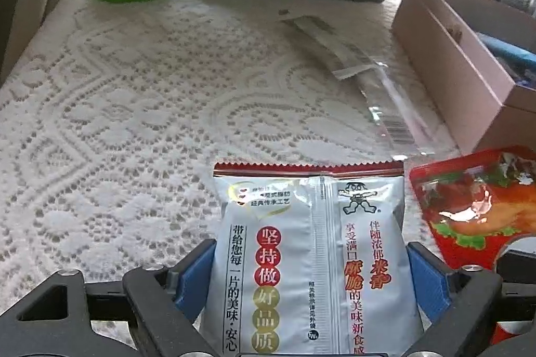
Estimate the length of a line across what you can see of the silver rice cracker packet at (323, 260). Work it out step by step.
Real size ≈ 6.8 cm
Edge pixels: (214, 262), (408, 260)
Size in the image = √((408 - 214)² + (262 - 260)²) = 194 px
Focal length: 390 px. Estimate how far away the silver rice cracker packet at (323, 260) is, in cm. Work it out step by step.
Depth = focal length × real size / size in the image = 390 × 6.8 / 194 = 13.7 cm
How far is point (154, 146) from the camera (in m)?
0.199
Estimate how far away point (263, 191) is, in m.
0.150
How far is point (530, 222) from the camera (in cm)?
19.4
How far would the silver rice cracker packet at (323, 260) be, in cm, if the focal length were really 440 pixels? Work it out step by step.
Depth = focal length × real size / size in the image = 440 × 6.8 / 194 = 15.4 cm
